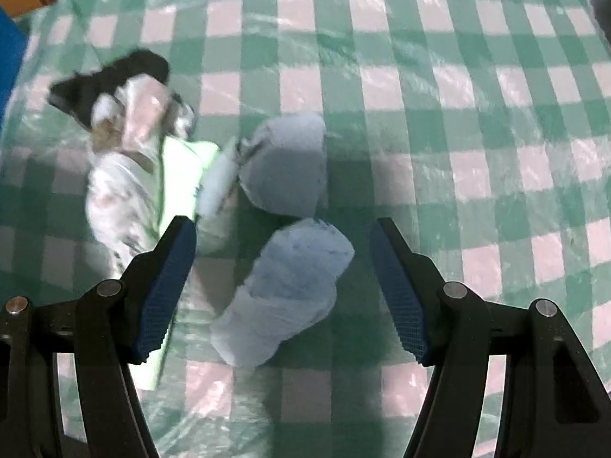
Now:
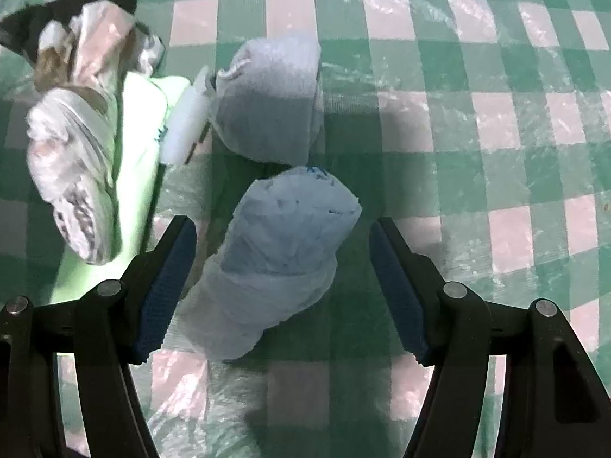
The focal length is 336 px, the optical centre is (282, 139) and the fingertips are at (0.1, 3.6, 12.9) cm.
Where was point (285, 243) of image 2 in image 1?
[298, 275]
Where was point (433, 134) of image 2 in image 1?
[416, 189]
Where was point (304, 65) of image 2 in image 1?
[312, 139]
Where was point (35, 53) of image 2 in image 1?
[87, 119]
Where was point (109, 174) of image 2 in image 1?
[155, 221]
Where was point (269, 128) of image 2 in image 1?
[285, 188]
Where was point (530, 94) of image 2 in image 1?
[503, 150]
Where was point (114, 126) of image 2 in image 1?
[158, 182]
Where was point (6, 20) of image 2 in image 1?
[57, 86]
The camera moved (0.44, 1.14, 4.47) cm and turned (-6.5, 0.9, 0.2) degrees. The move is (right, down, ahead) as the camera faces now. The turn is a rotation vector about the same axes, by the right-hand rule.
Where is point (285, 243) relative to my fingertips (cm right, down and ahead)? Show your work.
In image 1: (298, 275)
Lens distortion: too large to triangulate
Depth ≈ 10.4 cm
Right of the camera = (x - centre x) · depth / focal length = (285 - 282) · 10.4 / 336 = 0.1 cm
Down from the camera = (y - centre y) · depth / focal length = (243 - 139) · 10.4 / 336 = 3.2 cm
From the fingertips = (right, down, depth) - fingertips = (0.1, 3.2, 10.4) - (0.1, 3.6, 12.9) = (0.0, -0.4, -2.5) cm
Would the fingertips close on that exact spot? yes
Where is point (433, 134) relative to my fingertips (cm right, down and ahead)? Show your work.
In image 1: (416, 189)
Lens distortion: small
Without the rotation = (416, 189) rotated by (6.5, -0.9, -0.2) degrees = (409, 150)
Shift in x = 409 - 433 = -24 px
Pixels from centre = 409 - 282 = 127 px
Depth = (focal length · move right - pixels from centre · move ahead) / shift = (336 · 0.44 - 127 · 4.47) / (-24) = (147.84 - 567.69) / (-24) = -419.85 / (-24) = 17.5 cm
Right of the camera ≈ 8.5 cm
Down from the camera ≈ -0.3 cm
From the fingertips = (right, down, depth) - fingertips = (8.5, -0.3, 17.5) - (0.1, 3.6, 12.9) = (8.4, -3.9, 4.6) cm
Would the fingertips close on that exact spot? no
